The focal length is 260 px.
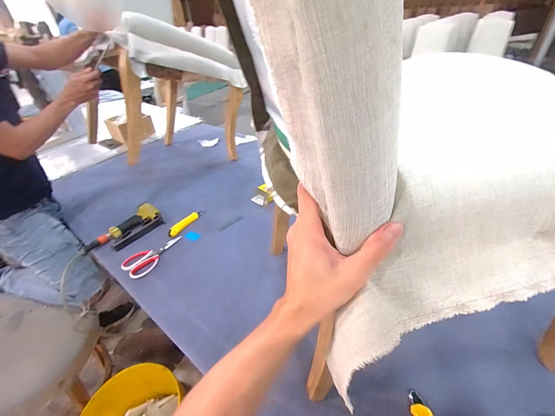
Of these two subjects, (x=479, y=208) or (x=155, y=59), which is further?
(x=155, y=59)

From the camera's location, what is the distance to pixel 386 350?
0.726ft

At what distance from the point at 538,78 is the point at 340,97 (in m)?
0.504

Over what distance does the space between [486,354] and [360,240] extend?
1.858 ft

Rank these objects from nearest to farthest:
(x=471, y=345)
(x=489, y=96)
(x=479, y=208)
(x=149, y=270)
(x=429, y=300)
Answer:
(x=479, y=208) < (x=429, y=300) < (x=489, y=96) < (x=471, y=345) < (x=149, y=270)

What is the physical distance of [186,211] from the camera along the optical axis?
1.032 meters

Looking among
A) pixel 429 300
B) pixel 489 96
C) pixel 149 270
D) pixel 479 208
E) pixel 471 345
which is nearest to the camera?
pixel 479 208

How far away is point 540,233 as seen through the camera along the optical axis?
277mm

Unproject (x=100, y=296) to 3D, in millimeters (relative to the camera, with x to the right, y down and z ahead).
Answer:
(-645, 323, 960)

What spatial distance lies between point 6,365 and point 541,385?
55.36 inches

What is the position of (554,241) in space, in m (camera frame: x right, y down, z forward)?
(0.286, 0.035, 0.272)

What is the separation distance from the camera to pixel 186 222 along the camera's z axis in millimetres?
962

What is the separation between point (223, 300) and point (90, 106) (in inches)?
41.12

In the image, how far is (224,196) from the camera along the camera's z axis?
1.134 metres

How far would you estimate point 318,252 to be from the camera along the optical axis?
0.816 feet

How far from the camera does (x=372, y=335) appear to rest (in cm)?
22.7

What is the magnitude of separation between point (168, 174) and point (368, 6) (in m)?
1.282

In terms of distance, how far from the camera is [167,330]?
63.2 cm

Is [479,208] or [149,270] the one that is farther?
[149,270]

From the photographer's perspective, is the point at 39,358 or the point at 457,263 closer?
the point at 457,263

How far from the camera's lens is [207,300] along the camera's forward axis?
2.242ft

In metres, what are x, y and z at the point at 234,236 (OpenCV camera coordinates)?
(-0.143, 0.095, 0.875)

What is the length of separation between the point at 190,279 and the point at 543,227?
0.720 m
